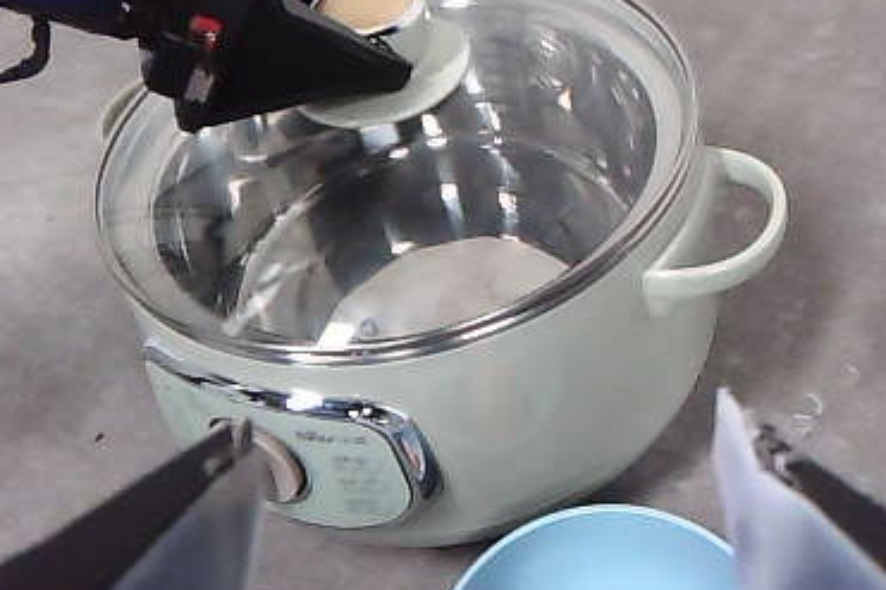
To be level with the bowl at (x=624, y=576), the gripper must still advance 21 cm.
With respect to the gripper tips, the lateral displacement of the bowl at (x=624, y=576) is 5 cm right.
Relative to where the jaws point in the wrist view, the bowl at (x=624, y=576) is 19 cm down.
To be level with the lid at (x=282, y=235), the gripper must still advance 36 cm.
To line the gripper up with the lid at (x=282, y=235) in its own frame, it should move 10 cm left and 11 cm down.
